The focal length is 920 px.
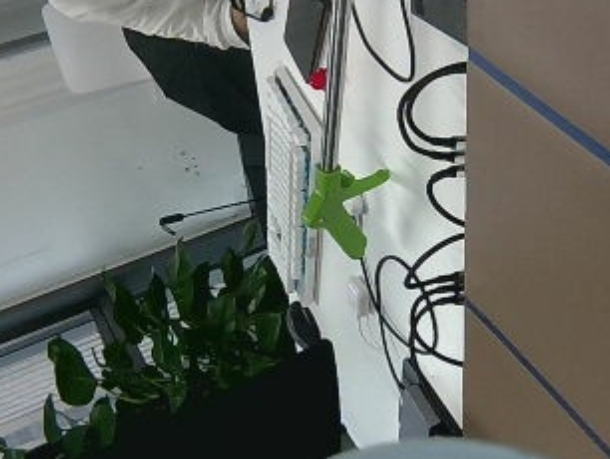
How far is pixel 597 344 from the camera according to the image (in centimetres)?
61.8

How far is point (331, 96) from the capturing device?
2.965 feet

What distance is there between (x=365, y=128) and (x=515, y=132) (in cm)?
42.7

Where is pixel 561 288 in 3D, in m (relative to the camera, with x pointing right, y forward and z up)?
(0.180, 0.637, -0.041)

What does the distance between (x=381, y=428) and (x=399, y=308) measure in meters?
0.33

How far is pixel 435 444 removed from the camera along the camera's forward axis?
0.462 feet

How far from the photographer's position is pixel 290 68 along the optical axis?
3.945 ft

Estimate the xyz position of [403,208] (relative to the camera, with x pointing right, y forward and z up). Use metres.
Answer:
(0.110, 1.024, 0.023)

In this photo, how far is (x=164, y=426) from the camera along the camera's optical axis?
0.94m

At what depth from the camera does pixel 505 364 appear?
0.77 meters

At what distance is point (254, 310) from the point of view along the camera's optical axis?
293.1cm

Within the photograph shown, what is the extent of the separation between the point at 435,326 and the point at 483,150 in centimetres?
39.3

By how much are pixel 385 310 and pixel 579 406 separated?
0.53m

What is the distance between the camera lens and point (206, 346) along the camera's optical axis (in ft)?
9.58

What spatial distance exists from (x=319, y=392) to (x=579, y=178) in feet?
1.73

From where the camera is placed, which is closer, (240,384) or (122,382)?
(240,384)

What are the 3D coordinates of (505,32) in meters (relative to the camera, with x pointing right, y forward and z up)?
(0.128, 0.586, 0.126)

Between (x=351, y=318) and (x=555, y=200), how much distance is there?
0.76m

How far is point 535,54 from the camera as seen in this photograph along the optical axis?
56.5 centimetres
